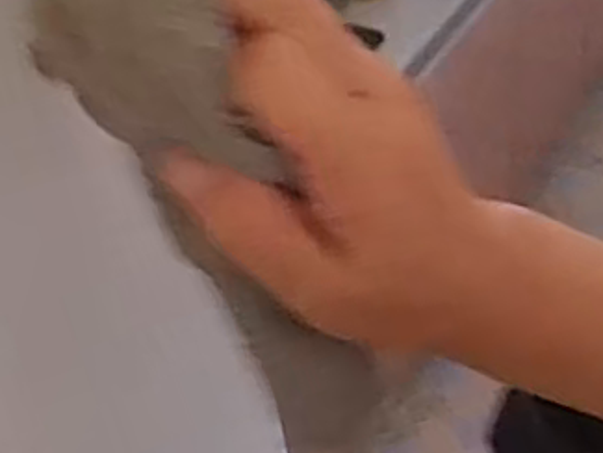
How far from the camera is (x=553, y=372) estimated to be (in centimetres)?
32.9

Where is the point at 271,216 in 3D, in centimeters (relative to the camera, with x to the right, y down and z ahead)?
(-0.7, -0.3, 26.5)

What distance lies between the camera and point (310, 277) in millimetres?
278

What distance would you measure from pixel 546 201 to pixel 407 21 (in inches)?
37.29

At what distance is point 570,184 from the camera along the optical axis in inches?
93.54

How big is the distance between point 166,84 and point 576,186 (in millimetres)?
2224

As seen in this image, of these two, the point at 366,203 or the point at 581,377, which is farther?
the point at 581,377

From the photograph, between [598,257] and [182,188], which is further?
[598,257]

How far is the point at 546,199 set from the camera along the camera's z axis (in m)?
2.35

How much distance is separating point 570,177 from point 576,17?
0.36 meters

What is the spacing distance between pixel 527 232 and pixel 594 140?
2.17m

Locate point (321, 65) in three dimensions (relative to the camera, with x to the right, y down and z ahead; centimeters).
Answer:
(0.5, -3.9, 25.3)

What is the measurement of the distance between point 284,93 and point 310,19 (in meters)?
0.02

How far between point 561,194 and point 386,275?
2.16 meters

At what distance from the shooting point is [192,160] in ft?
0.83

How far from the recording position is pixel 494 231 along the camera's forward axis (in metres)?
0.30

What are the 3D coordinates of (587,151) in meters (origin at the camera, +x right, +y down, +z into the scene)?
(0.655, -0.172, 2.395)

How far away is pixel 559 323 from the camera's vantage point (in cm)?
32.0

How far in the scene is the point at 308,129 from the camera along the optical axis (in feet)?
0.83

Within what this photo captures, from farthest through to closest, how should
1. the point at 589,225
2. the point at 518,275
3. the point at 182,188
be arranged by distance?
the point at 589,225 → the point at 518,275 → the point at 182,188

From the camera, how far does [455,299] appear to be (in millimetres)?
292

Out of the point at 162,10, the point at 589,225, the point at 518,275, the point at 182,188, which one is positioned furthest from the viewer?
the point at 589,225

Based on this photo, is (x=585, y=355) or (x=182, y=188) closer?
(x=182, y=188)
